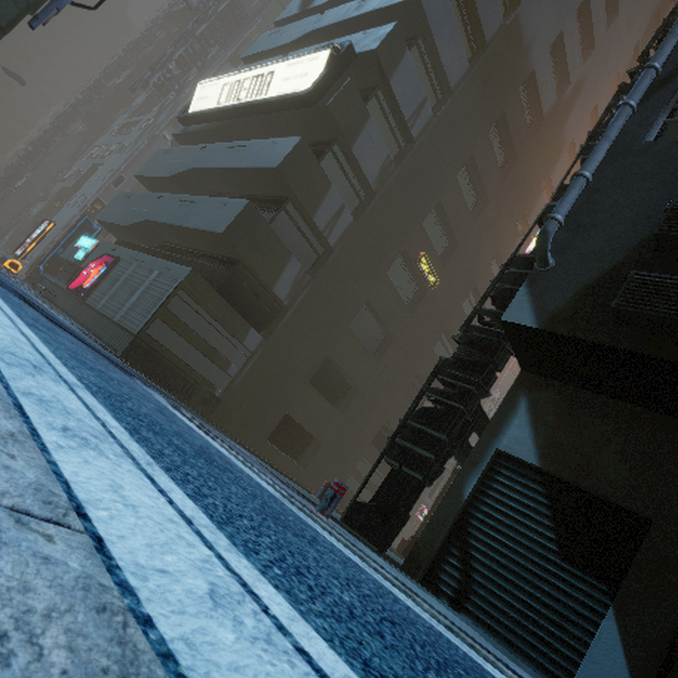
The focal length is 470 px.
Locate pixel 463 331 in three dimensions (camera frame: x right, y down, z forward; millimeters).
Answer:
(2451, -123, 9517)

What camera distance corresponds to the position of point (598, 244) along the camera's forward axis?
24.6 feet

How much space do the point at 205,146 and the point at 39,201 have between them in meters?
34.5

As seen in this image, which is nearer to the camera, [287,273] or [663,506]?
[663,506]

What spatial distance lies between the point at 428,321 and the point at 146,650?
2417cm

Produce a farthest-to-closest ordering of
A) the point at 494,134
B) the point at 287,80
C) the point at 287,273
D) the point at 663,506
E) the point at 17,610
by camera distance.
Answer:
the point at 494,134
the point at 287,80
the point at 287,273
the point at 663,506
the point at 17,610

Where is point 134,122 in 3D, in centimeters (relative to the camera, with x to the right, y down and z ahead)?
(-1905, -1995, 4479)

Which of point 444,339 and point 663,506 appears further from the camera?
point 444,339

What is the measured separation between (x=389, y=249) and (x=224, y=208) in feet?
25.1

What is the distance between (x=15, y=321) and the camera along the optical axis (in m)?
4.17

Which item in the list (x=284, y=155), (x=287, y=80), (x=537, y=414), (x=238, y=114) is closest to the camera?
(x=537, y=414)

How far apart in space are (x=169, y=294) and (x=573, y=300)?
1157 centimetres

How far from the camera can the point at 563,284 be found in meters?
7.36

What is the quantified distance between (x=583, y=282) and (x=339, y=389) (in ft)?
51.1

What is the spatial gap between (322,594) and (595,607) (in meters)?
5.78

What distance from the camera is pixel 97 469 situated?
61.9 inches

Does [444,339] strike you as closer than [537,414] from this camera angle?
No

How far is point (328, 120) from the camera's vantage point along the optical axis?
58.0 feet

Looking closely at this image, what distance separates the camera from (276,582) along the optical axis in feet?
5.62

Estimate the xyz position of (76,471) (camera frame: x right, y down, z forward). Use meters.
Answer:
(-0.84, 0.42, 1.47)

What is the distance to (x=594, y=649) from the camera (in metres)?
5.76

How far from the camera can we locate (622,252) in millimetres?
7189

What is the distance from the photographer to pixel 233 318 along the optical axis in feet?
54.1
